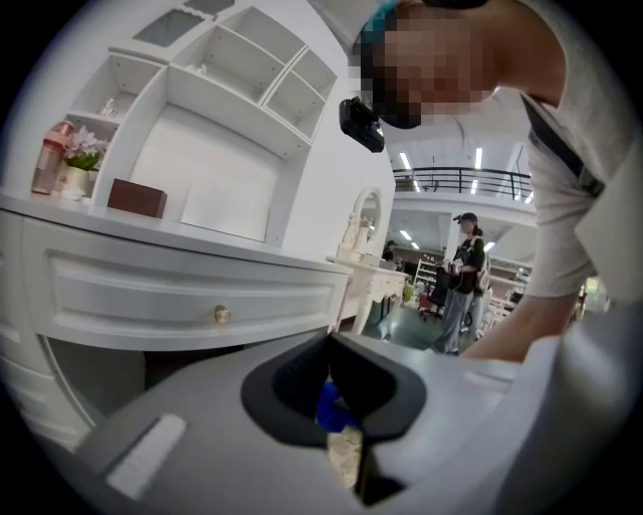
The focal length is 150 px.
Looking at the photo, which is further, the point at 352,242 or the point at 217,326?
the point at 352,242

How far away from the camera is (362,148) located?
1.257 meters

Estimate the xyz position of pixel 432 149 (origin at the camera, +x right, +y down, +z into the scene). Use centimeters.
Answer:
(359.5, -363.0, 376.3)

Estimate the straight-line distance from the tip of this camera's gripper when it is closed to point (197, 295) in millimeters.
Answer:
176

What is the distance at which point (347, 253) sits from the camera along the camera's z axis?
4.081 feet

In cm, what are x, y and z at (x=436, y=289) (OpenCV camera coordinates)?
(230.9, 65.7, 267.9)

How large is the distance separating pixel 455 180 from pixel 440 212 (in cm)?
106.8

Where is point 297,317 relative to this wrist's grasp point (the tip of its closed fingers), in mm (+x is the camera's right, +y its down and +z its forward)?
(-64, 70, 184)

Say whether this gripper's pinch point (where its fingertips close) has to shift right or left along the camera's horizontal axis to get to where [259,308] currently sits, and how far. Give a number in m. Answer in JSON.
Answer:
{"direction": "left", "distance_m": 0.114}

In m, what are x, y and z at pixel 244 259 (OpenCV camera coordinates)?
(-0.110, 0.002, 0.192)

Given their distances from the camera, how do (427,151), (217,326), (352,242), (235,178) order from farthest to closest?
(427,151), (352,242), (235,178), (217,326)

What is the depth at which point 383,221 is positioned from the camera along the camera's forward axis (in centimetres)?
179.4

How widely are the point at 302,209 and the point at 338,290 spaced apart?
27.01 inches

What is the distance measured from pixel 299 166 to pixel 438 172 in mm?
4790

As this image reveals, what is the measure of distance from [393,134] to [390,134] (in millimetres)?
106

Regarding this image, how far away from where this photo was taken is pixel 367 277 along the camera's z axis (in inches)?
37.31

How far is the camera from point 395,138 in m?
4.040

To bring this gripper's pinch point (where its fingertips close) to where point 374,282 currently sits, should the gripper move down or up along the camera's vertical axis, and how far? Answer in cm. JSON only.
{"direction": "down", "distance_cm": 10.6}

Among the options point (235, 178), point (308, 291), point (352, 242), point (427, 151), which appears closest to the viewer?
point (308, 291)

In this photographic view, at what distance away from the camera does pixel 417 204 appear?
3.453m

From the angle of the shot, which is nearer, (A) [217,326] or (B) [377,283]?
(A) [217,326]

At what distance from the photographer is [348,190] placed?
1225 millimetres

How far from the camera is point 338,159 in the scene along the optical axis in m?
1.047

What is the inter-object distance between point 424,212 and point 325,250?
3570 mm

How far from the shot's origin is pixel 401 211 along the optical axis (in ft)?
13.142

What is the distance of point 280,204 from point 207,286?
0.620 metres

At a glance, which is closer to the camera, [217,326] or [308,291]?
[217,326]
